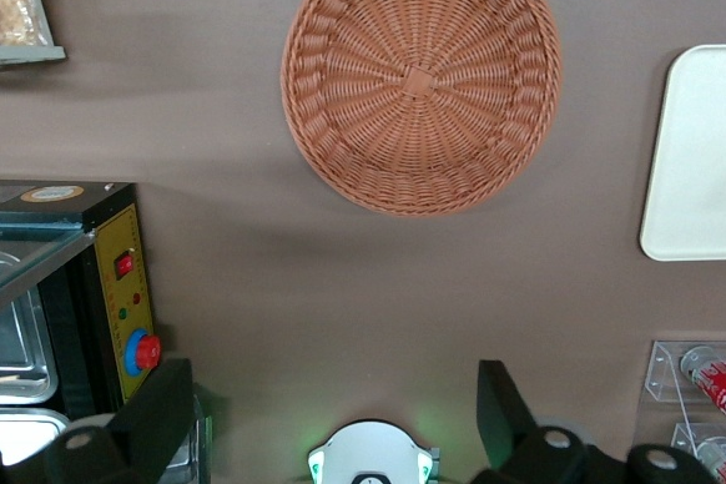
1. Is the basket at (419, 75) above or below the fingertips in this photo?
The basket at (419, 75) appears above the fingertips in the photo.
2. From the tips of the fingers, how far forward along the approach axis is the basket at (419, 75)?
The basket is 41.0 cm ahead.
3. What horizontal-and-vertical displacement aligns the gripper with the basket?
About 6.5 cm to the right and 14.1 cm up.
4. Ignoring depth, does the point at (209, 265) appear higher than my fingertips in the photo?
Yes.
